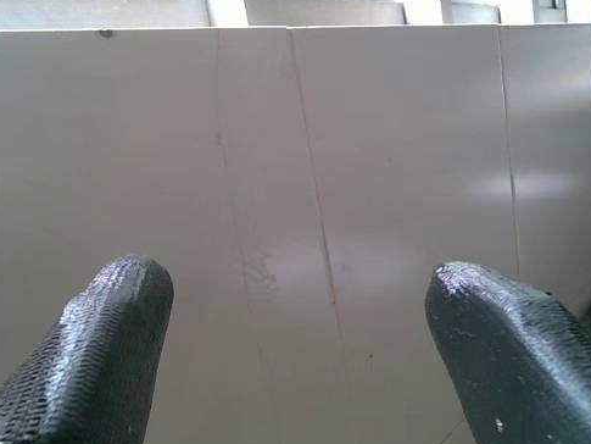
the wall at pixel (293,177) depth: 212 millimeters
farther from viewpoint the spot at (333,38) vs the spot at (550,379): the spot at (333,38)
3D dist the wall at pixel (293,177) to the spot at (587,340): 154 millimeters
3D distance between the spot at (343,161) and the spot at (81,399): 188 millimeters
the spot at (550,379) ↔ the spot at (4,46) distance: 147 millimeters
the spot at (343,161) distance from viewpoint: 235 millimeters
